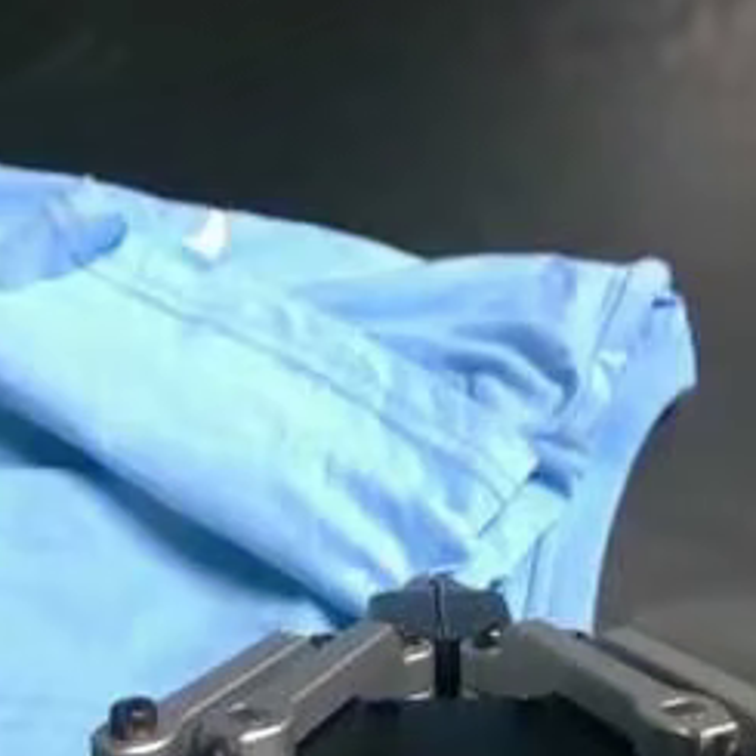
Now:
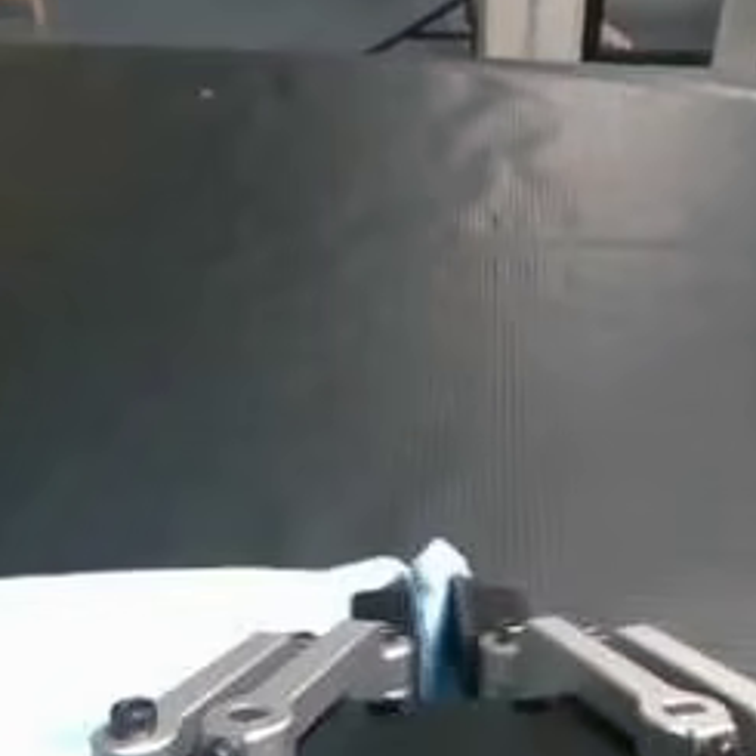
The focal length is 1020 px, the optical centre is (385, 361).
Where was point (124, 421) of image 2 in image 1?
[358, 146]
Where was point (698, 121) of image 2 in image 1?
out of view
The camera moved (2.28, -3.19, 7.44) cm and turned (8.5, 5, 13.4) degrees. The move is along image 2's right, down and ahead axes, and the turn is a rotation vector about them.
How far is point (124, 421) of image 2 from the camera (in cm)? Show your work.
Same point in image 1: (358, 146)
Lens distortion: small
With the camera's turn undone = (358, 146) rotated by (-8.5, -5, -13.4) degrees = (239, 320)
Shift in x = 239 - 124 = 115 px
Pixels from centre = 239 - 385 = -146 px
Depth = (focal length * move right - pixels from centre * move ahead) / shift = (1020 * 2.28 - (-146) * 7.44) / 115 = (2325.6 - (-1086.24)) / 115 = 3411.84 / 115 = 29.7 cm
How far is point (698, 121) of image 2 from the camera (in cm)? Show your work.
Same point in image 1: out of view, so can't triangulate
Estimated depth ≈ 42.7 cm
